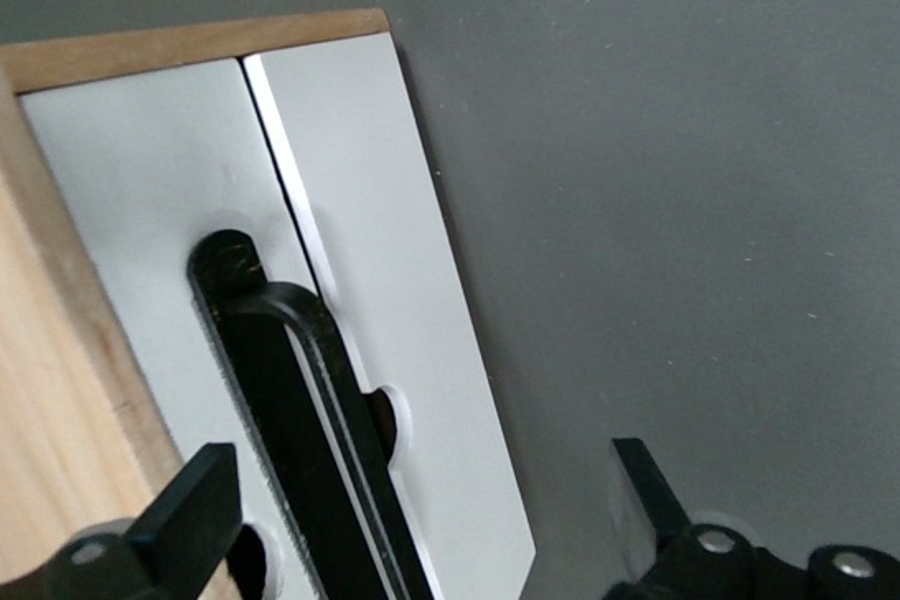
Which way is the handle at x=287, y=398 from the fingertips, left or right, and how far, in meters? Left 0.051m
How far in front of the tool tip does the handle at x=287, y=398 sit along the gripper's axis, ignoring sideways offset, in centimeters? 5.5cm
